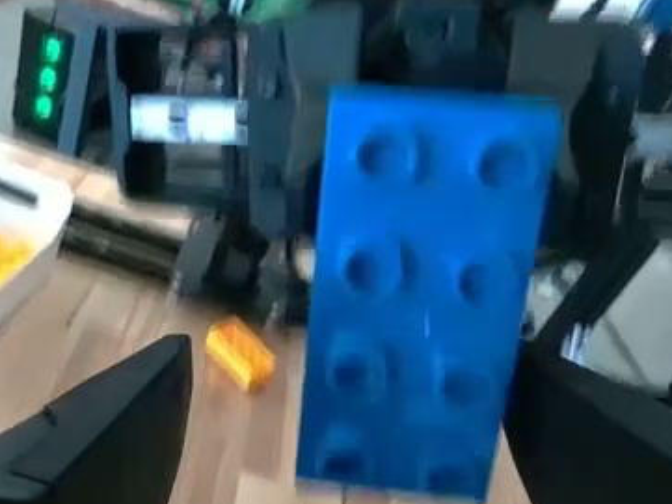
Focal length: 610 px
(1) Give me the in-plane correction for aiming the gripper at the blue block. Use a full sentence.
Solution: In the plane at right angles to the fingers, the tool must move to align with the blue block by 0.1 cm to the right and 1.9 cm up.
